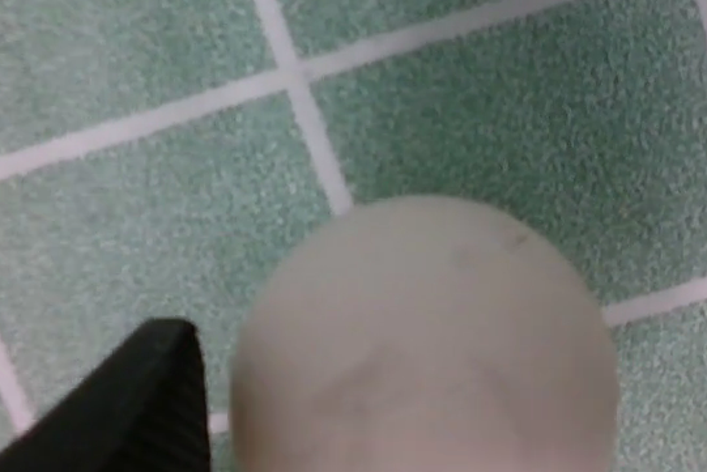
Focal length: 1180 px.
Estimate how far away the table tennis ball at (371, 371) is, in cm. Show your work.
Physical span ≈ 3.7 cm
Opposite edges: (233, 371), (616, 371)
Span in pixels = 616 - 233 = 383 px
Distance = focal length × physical span / span in pixels = 1180 × 3.7 / 383 = 11.4 cm
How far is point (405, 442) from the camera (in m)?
0.104
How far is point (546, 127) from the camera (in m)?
0.137
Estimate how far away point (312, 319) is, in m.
0.109
